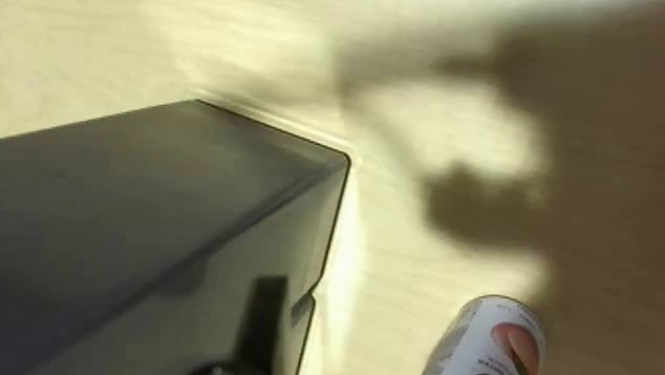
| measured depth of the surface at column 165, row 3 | 48.7 centimeters. |
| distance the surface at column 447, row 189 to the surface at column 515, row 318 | 8.3 centimeters. |
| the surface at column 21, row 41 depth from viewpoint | 54.0 centimeters. |
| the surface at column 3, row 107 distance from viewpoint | 56.3 centimeters. |
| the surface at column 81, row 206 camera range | 30.4 centimeters. |
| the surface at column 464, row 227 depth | 44.9 centimeters. |
